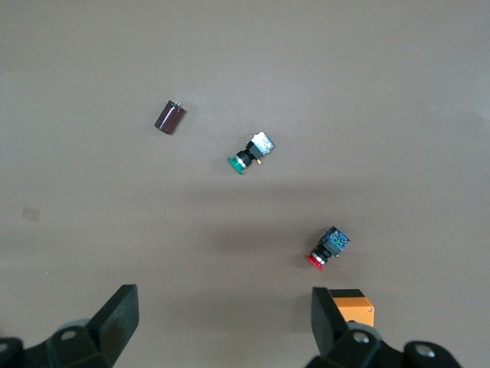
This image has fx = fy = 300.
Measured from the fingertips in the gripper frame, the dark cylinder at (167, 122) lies 120 mm to the left, 126 mm up and 354 mm forward.
